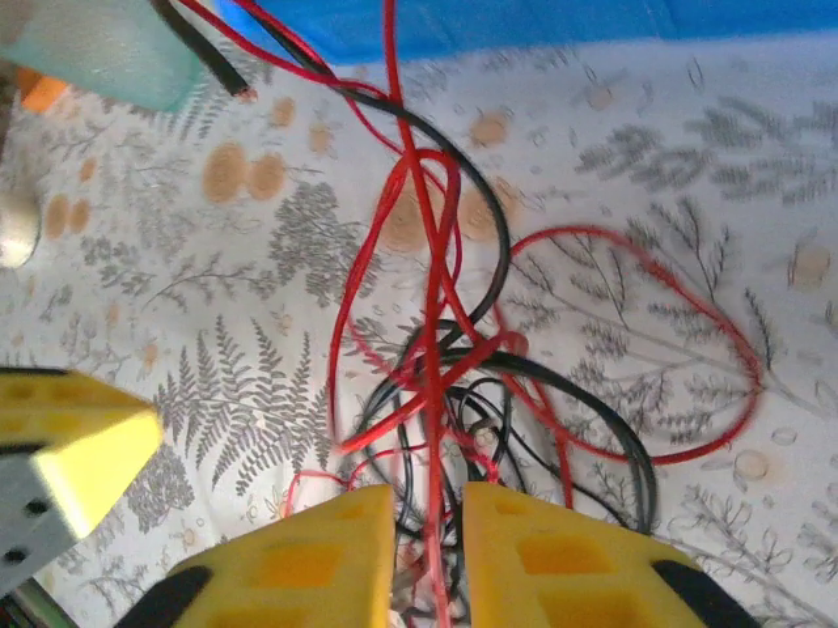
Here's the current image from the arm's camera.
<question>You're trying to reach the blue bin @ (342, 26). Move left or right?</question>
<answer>left</answer>
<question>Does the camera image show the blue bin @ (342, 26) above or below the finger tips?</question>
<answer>above</answer>
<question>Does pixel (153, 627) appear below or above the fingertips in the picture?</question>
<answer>below</answer>
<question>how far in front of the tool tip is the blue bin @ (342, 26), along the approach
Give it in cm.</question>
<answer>18 cm</answer>
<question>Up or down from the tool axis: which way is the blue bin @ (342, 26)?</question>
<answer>up</answer>
